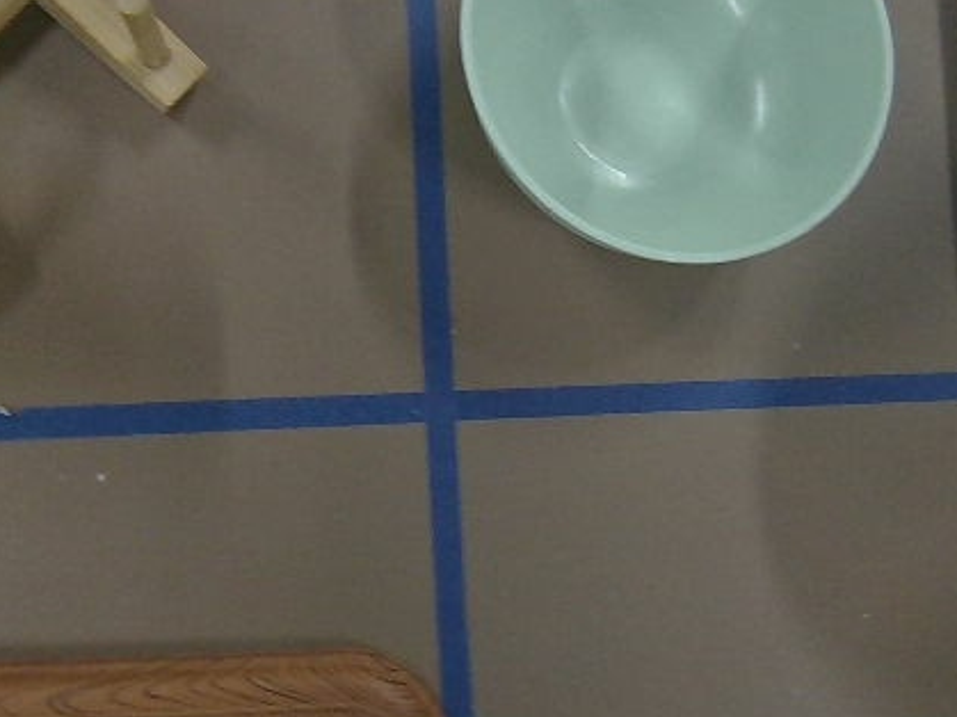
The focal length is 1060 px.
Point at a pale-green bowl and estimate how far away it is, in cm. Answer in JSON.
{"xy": [677, 46], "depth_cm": 35.8}
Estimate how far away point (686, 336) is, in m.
0.36
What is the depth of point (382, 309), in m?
0.35
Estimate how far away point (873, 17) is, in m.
0.33
